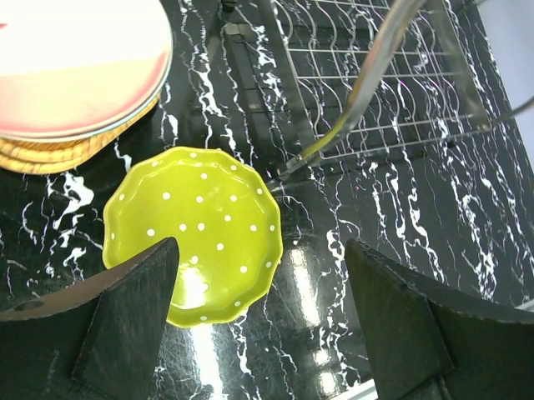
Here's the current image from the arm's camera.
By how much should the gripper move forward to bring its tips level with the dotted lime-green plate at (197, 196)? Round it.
About 0.16 m.
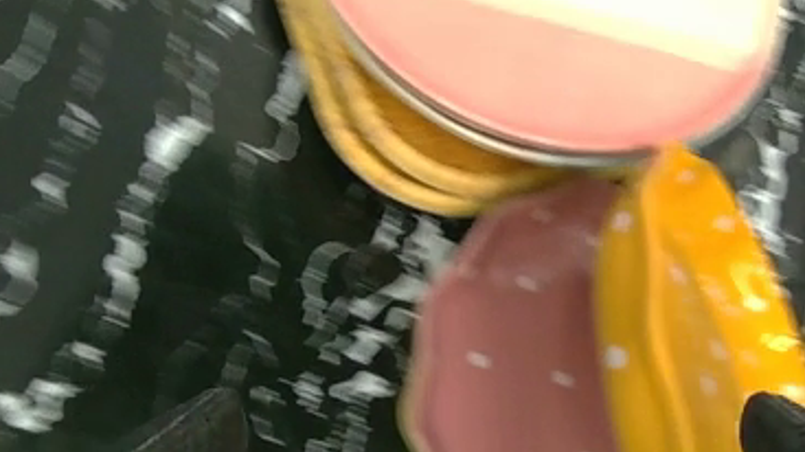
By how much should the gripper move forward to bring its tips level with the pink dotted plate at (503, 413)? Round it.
About 0.11 m.
